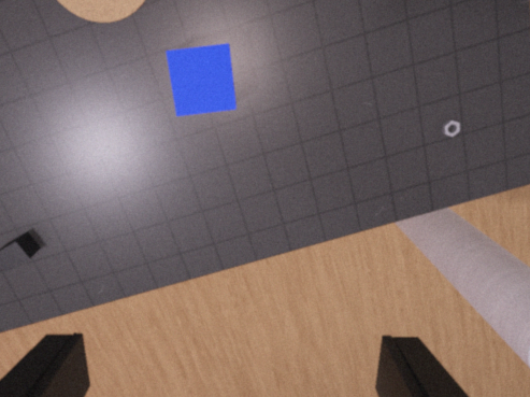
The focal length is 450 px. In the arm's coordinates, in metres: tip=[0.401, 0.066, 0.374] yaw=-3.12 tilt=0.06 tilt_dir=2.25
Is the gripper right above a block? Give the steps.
Block: pixel (16, 252)
Spot straight below the gripper: (233, 126)
Error right in the image ≈ -0.209 m
Error up in the image ≈ -0.112 m
Image right, in the arm's axes = (cos(yaw), sin(yaw)) = (cos(-3.12), sin(-3.12)) = (-1.000, -0.022)
Image up, in the arm's axes = (-sin(yaw), cos(yaw)) = (0.022, -1.000)
Move = error right * image right + error up * image up = -0.209 * (-1.000, -0.022) + (-0.112) * (0.022, -1.000) = (0.207, 0.117) m
Goal = tip + move = (0.401, 0.066) + (0.207, 0.117) = (0.608, 0.183) m
Length of the move = sqrt(0.207^2 + 0.117^2) = 0.238 m
Lined up (within 0.02 m)? 0.238 >= 0.02, so no
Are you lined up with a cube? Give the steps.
Cube: pixel (202, 80)
Spot straight below the gripper: (233, 126)
Error right in the image ≈ -0.024 m
Error up in the image ≈ 0.044 m
Image right, in the arm's axes = (cos(yaw), sin(yaw)) = (cos(-3.12), sin(-3.12)) = (-1.000, -0.022)
Image up, in the arm's axes = (-sin(yaw), cos(yaw)) = (0.022, -1.000)
Move = error right * image right + error up * image up = -0.024 * (-1.000, -0.022) + 0.044 * (0.022, -1.000) = (0.025, -0.043) m
Goal = tip + move = (0.401, 0.066) + (0.025, -0.043) = (0.426, 0.023) m
Length of the move = sqrt(0.025^2 + (-0.043)^2) = 0.050 m
Lined up (within 0.02 m)? 0.050 >= 0.02, so no
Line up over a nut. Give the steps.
Nut: pixel (447, 125)
Spot straight below the gripper: (233, 126)
Error right in the image ≈ 0.196 m
Error up in the image ≈ 0.002 m
Image right, in the arm's axes = (cos(yaw), sin(yaw)) = (cos(-3.12), sin(-3.12)) = (-1.000, -0.022)
Image up, in the arm's axes = (-sin(yaw), cos(yaw)) = (0.022, -1.000)
Move = error right * image right + error up * image up = 0.196 * (-1.000, -0.022) + 0.002 * (0.022, -1.000) = (-0.196, -0.006) m
Goal = tip + move = (0.401, 0.066) + (-0.196, -0.006) = (0.205, 0.060) m
Length of the move = sqrt((-0.196)^2 + (-0.006)^2) = 0.196 m
Lined up to begin with (within 0.02 m)? 0.196 >= 0.02, so no
